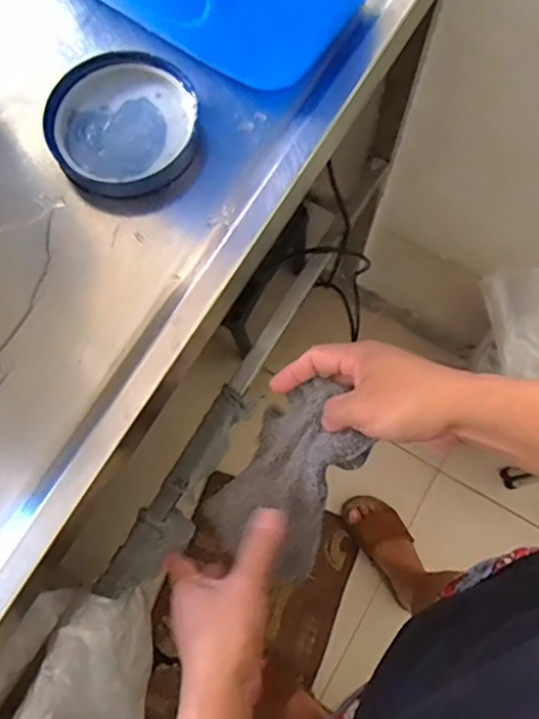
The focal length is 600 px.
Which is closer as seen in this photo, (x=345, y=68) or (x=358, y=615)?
(x=345, y=68)

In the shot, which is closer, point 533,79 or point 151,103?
point 151,103

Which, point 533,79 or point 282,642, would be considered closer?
point 533,79

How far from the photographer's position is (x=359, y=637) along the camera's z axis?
3.939 feet

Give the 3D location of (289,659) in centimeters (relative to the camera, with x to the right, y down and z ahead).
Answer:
(4.0, 58.1, 116.1)

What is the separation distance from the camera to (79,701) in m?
0.745

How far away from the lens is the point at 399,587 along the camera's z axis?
3.836 feet

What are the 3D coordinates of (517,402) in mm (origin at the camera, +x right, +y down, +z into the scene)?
(149, 26, 363)

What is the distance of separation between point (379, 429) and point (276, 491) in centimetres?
13.1

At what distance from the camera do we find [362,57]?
51.6cm

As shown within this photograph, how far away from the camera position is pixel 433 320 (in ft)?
4.376

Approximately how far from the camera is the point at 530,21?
0.653 meters

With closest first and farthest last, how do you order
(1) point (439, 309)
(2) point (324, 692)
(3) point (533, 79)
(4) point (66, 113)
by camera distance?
1. (4) point (66, 113)
2. (3) point (533, 79)
3. (2) point (324, 692)
4. (1) point (439, 309)

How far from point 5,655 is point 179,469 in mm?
306

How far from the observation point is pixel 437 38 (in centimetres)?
72.2

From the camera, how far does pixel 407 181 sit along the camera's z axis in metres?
0.970

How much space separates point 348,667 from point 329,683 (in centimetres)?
4.8

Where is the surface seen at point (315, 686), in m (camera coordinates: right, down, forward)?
(0.089, 0.633, 1.157)

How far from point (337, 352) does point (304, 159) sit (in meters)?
0.161

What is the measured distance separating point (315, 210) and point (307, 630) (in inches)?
32.76

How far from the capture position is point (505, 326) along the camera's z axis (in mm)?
923

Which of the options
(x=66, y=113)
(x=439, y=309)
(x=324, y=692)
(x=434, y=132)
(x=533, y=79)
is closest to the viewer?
(x=66, y=113)

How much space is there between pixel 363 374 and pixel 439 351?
1.060 meters
